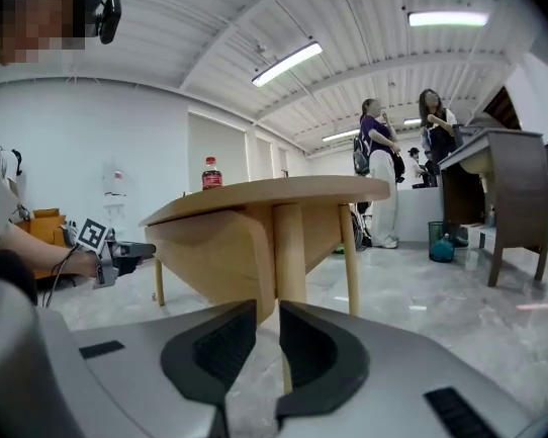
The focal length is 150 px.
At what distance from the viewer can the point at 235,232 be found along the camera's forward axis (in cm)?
12.3

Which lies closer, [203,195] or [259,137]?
[203,195]

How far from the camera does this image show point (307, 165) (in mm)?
5569

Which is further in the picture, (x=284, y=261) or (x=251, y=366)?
(x=251, y=366)

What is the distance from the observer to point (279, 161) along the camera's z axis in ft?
14.401

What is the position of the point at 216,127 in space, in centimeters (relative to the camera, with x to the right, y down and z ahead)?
(-119.8, -194.4, 289.5)

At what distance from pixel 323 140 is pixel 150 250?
5.051 metres

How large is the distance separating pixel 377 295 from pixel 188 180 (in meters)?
2.713

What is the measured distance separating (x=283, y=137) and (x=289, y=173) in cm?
113.6

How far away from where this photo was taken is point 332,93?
2723 mm

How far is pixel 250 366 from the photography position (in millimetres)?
330

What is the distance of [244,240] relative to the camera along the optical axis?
0.388 ft

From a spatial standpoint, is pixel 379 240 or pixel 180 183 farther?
pixel 180 183

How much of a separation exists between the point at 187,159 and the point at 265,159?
2.280 meters

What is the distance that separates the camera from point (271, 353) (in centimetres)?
37.9

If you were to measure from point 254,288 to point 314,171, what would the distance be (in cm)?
580.1

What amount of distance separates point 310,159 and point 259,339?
587.2 centimetres

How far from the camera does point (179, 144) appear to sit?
84.22 inches

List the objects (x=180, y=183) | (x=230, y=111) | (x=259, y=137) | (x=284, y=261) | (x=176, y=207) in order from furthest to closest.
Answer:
(x=259, y=137)
(x=230, y=111)
(x=180, y=183)
(x=284, y=261)
(x=176, y=207)

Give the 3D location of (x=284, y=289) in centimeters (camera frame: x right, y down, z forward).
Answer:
(1.2, 8.0, 16.2)

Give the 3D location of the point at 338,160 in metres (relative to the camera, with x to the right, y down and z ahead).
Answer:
(2.179, -2.014, 4.861)

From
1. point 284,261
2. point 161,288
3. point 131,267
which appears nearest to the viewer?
point 284,261

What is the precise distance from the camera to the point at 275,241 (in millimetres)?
177
